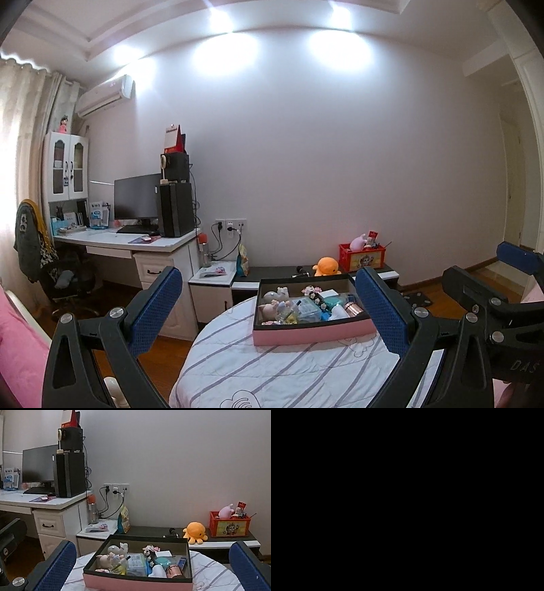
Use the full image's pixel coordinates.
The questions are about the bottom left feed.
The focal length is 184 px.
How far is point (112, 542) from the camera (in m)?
0.63
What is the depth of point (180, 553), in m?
0.60
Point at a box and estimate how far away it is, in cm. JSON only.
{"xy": [137, 586], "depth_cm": 40.1}
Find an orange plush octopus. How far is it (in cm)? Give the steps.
Pixel: (195, 532)
Endpoints: (191, 522), (197, 544)
Size in pixels = sqrt((197 - 191)**2 + (544 - 522)**2) = 23 px
Physical size ~ 17.4 cm
Depth = focal length * physical size / size in pixels = 184 * 17.4 / 23 = 139.2 cm
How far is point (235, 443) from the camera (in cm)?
145.4
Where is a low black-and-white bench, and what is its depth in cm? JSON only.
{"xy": [215, 541], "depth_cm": 133.0}
